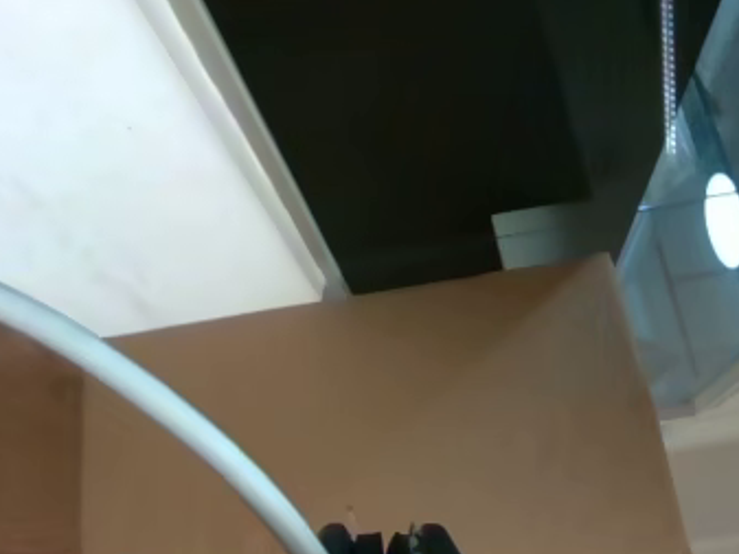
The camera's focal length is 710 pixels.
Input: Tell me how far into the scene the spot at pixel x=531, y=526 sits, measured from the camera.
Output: 34.0 inches
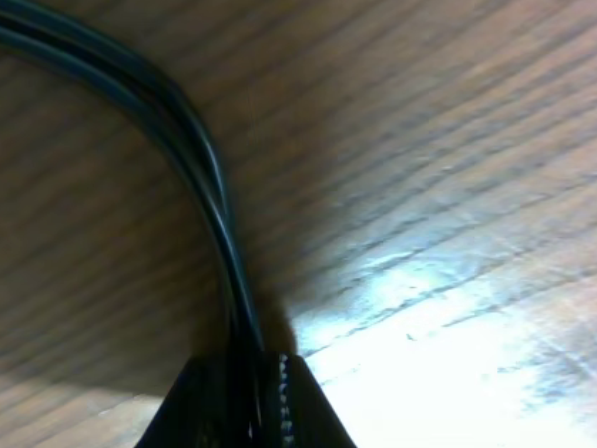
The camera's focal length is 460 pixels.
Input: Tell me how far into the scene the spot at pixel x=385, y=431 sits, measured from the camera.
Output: 4.1 inches
